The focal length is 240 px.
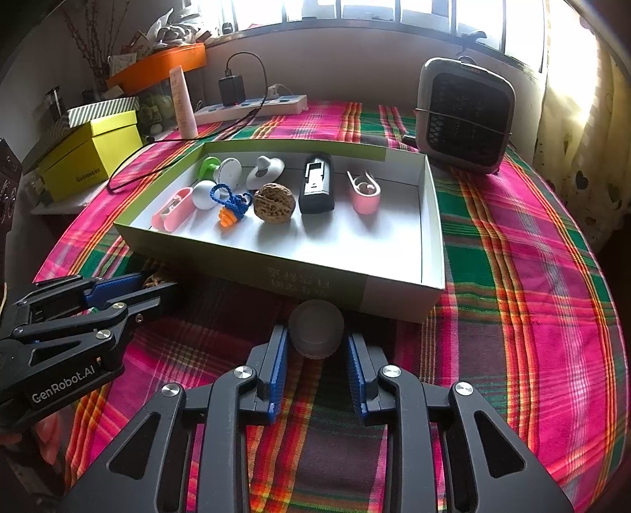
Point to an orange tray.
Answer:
(157, 65)

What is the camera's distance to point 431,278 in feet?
0.40

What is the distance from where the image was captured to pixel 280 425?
98 millimetres

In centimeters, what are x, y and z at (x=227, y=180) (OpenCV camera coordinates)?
(-8.0, -7.8, 20.6)

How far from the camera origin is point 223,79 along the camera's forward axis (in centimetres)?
36.1

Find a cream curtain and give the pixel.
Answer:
[580, 98]

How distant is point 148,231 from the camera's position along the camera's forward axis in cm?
13.6

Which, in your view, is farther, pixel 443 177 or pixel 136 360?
pixel 443 177

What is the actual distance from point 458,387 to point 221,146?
0.942ft

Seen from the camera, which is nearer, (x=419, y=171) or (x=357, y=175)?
(x=419, y=171)

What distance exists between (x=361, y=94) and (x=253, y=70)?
0.948ft

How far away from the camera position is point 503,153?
19.7 centimetres

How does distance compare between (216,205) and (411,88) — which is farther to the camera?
(411,88)

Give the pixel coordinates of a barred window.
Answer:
(394,15)

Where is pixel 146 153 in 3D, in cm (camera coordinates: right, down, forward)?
(-32.6, -21.7, 35.5)

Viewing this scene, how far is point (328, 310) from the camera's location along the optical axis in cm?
11.9

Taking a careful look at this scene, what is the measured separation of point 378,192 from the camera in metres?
0.18

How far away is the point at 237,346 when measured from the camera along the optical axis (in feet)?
0.41

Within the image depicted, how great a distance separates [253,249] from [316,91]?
531 mm

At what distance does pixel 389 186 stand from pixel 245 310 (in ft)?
0.54

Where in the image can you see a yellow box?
(91, 154)
